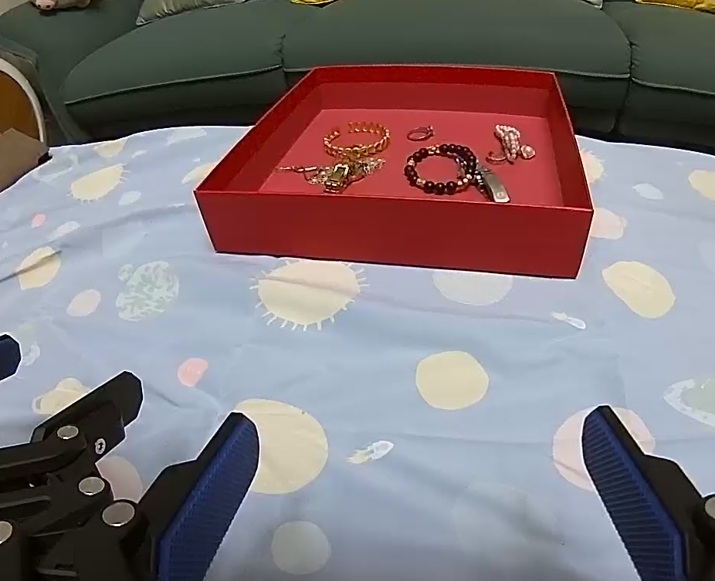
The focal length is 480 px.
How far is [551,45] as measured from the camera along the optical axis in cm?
74.4

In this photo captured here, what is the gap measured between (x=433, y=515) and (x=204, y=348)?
5.98 inches

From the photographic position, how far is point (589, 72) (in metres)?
0.74

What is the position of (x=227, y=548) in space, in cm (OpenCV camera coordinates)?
(-5.7, 10.6, 17.2)

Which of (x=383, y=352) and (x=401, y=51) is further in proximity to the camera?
(x=401, y=51)

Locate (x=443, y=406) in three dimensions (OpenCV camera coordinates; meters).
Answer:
(0.039, 0.053, 0.211)

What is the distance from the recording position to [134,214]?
351mm

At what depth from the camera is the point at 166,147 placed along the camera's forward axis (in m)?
0.46

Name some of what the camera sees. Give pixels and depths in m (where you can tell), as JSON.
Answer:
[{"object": "red tray", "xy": [393, 238], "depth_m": 0.269}, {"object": "gold chain bracelet", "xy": [355, 137]}, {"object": "silver clip", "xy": [493, 184], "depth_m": 0.315}, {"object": "light blue cloth", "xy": [493, 338], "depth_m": 0.234}, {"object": "small ring", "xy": [418, 133]}, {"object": "dark bead bracelet", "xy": [441, 169]}]

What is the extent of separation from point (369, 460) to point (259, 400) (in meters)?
0.06

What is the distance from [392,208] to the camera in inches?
10.01

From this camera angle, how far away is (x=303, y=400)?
0.733 feet

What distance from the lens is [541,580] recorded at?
0.14 metres

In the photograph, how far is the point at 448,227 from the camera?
25.3 cm

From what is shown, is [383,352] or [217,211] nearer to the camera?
[383,352]

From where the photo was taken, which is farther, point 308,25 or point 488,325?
point 308,25

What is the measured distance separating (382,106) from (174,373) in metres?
0.33

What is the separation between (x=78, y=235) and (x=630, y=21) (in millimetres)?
1042
